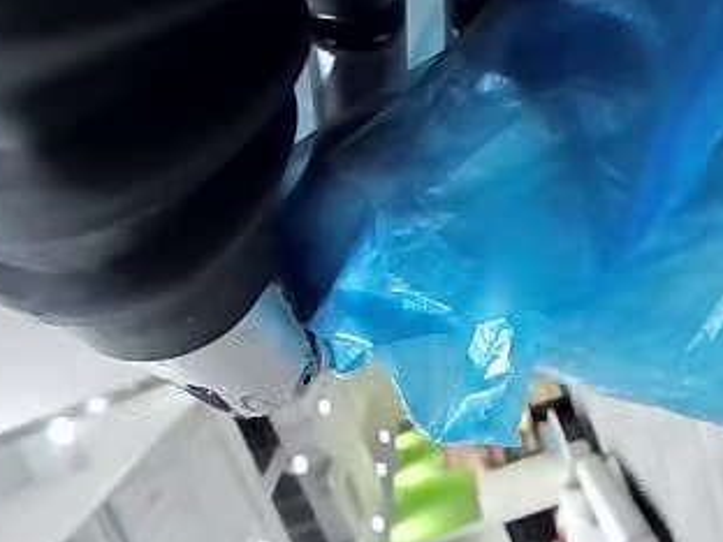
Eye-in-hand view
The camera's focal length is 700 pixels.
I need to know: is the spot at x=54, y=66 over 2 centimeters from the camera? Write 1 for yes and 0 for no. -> 1
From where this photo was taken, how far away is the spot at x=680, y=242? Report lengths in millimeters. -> Roughly 83 millimeters from the viewpoint.
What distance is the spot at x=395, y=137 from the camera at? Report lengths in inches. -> Approximately 3.5 inches.
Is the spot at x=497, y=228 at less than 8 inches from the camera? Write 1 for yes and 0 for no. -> 1
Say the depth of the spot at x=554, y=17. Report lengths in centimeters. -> The spot at x=554, y=17 sits about 7.8 centimeters away.
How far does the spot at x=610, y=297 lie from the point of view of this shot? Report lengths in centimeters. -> Around 8.9 centimeters.
